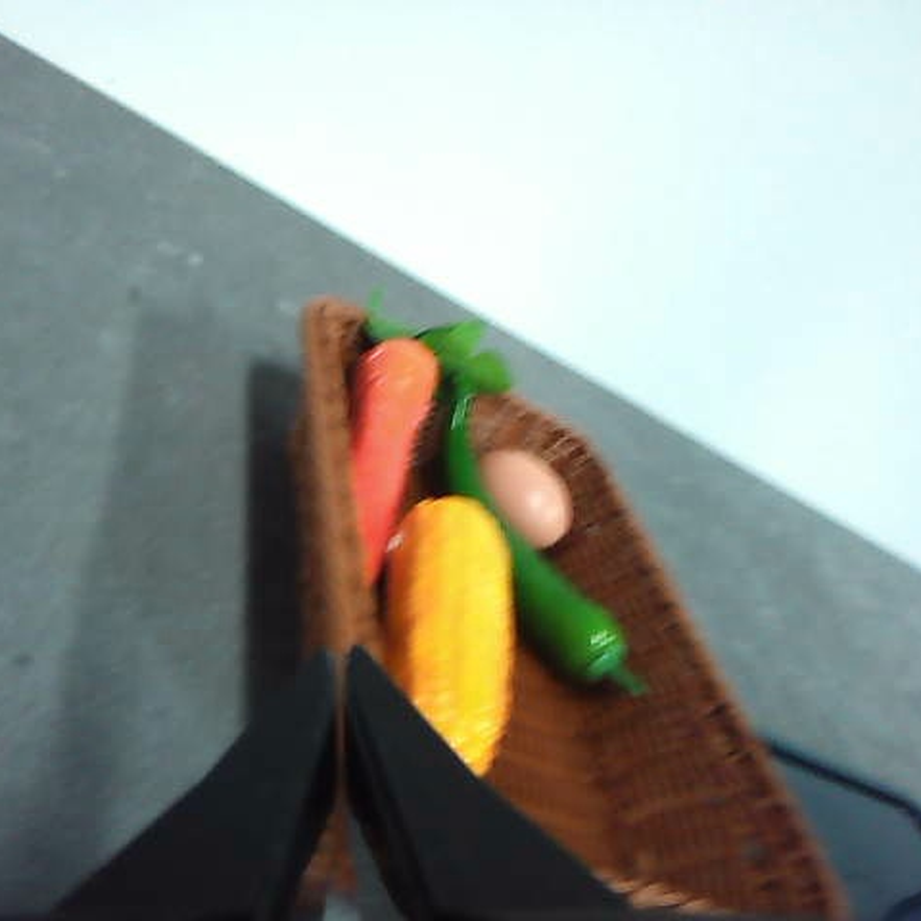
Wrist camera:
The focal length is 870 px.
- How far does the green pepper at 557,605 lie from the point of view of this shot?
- Approximately 38.8 centimetres.
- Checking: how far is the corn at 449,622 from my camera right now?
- I'd say 30.0 centimetres.
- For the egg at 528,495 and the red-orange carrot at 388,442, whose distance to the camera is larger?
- The egg, I'd say.
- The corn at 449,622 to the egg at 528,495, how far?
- Just about 16.4 centimetres.
